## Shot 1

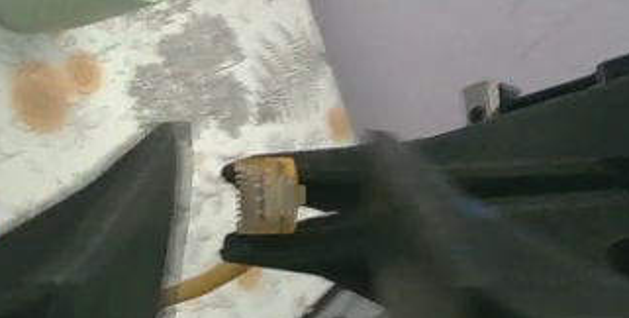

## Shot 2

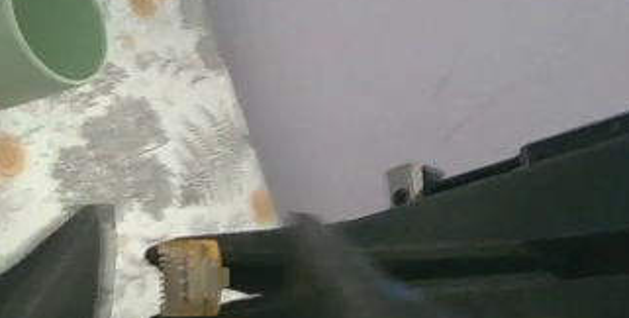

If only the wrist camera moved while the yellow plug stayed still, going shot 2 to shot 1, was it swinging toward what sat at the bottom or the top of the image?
the bottom
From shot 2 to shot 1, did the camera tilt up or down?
down
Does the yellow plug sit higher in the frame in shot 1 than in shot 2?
yes
